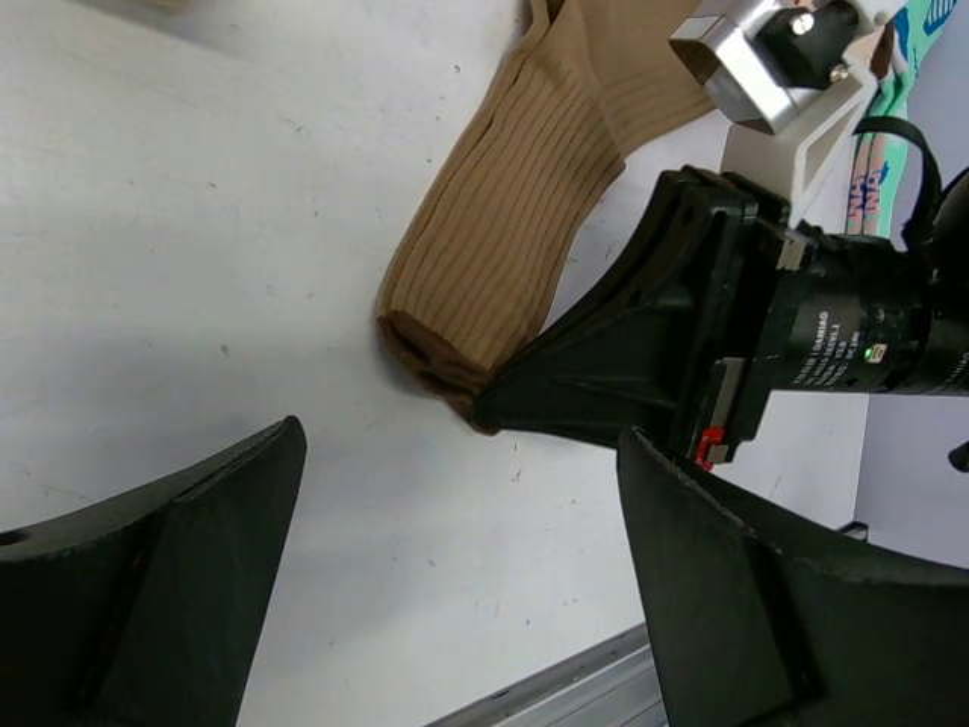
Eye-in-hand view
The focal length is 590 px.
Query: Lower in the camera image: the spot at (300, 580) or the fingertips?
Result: the spot at (300, 580)
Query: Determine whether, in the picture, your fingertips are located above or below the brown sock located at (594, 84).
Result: below
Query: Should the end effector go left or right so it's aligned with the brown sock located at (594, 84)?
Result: right
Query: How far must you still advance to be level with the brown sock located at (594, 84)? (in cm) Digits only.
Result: 20.0
